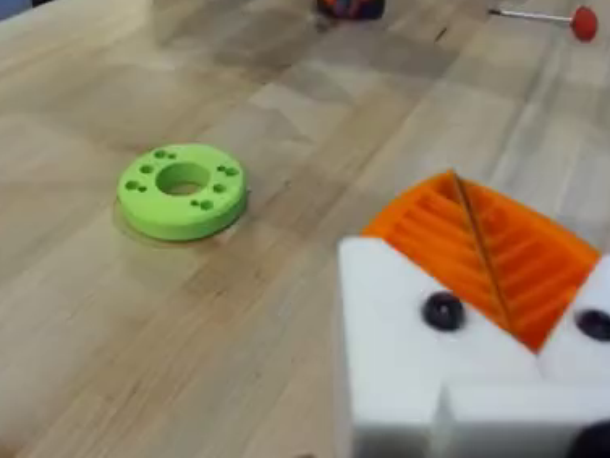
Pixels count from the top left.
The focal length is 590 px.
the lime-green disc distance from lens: 43.7 cm
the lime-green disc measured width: 8.6 cm
